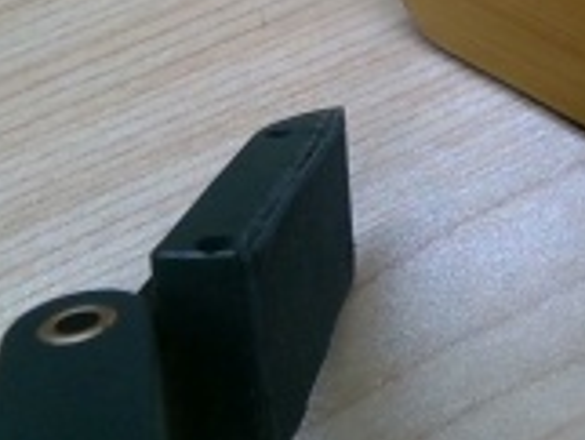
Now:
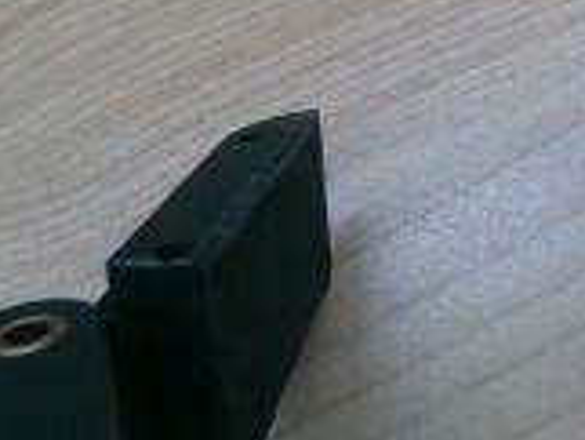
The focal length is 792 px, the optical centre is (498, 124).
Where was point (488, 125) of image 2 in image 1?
hidden
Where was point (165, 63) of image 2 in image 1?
out of view
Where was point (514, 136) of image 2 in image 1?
hidden
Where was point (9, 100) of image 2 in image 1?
out of view
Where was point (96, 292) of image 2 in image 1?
on the gripper
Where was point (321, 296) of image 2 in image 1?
on the gripper
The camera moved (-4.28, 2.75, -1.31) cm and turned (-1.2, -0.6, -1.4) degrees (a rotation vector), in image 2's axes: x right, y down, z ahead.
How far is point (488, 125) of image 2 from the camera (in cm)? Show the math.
Same point in image 1: hidden, so can't triangulate
Depth by eye ≈ 11.8 cm
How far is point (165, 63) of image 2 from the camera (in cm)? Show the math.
Same point in image 1: out of view, so can't triangulate
Depth by eye ≈ 12.3 cm
